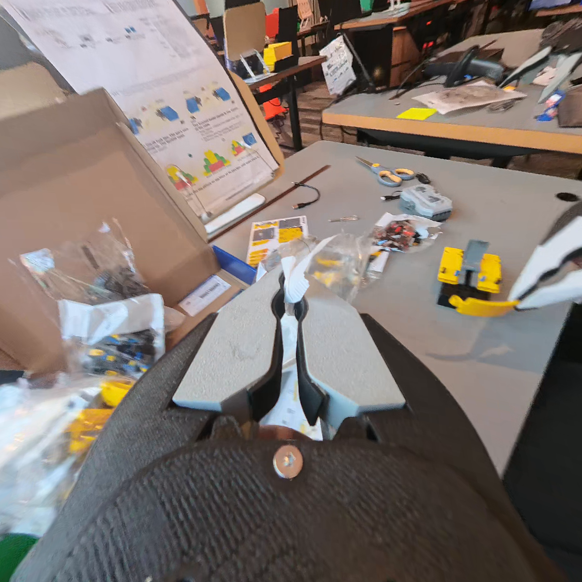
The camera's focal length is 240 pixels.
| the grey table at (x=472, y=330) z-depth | 33.0 centimeters |
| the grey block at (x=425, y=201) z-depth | 48.1 centimeters |
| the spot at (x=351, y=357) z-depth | 7.7 centimeters |
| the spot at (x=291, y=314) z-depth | 13.7 centimeters |
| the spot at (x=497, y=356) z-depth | 30.4 centimeters |
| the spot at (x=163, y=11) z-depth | 48.1 centimeters |
